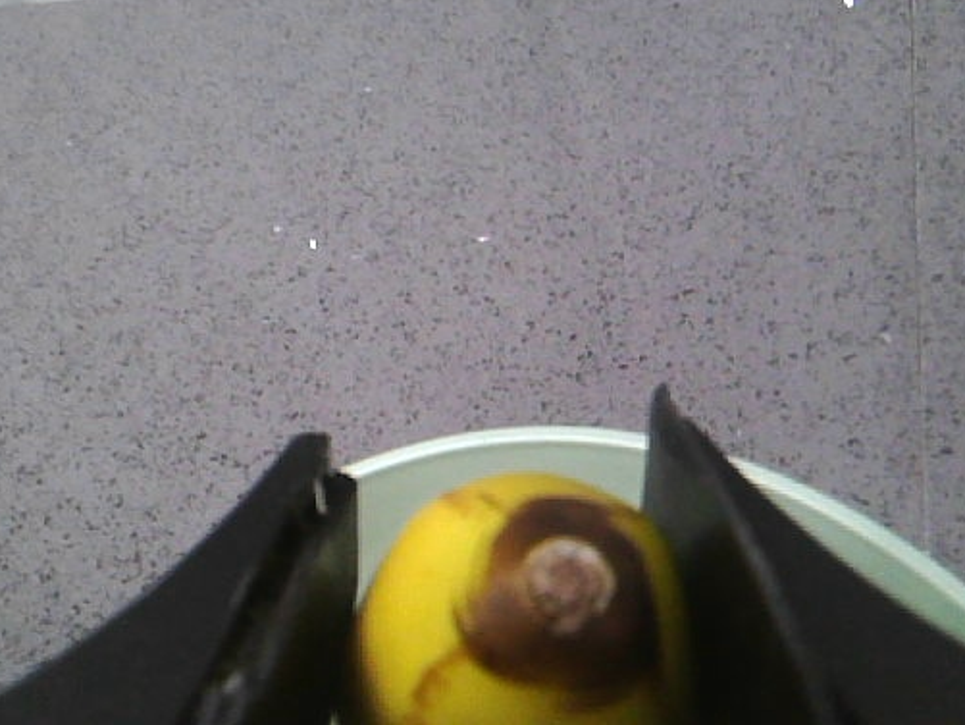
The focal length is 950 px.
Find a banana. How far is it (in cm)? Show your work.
Location: (524, 604)
Edge pixels: (365, 598), (680, 598)
Size in the image = 680 − 365 = 315 px
Physical size ≈ 2.5 cm
Distance from the camera = focal length × physical size ÷ size in the image = 950 × 2.5 ÷ 315 = 7.5 cm
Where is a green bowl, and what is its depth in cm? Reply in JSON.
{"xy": [913, 579], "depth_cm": 15.7}
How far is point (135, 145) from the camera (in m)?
0.484
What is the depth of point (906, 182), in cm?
34.1
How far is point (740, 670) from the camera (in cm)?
6.6
